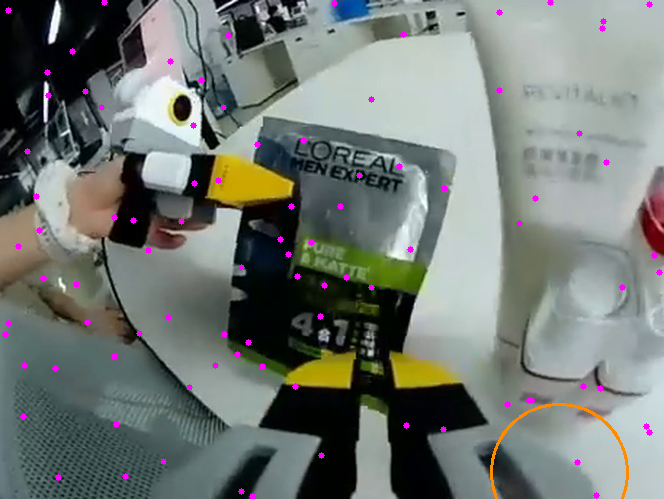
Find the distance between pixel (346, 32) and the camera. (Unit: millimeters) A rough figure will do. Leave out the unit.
2138
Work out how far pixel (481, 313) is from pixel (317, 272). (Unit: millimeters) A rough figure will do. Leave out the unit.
113
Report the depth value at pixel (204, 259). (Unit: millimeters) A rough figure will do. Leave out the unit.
334
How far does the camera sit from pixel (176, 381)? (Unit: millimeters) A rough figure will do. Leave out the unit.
236
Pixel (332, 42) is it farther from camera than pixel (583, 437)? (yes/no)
Yes
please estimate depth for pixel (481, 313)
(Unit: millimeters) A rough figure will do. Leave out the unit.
183
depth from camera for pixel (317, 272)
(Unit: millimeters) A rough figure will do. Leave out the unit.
161
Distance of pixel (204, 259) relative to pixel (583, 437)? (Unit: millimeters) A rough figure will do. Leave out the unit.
377
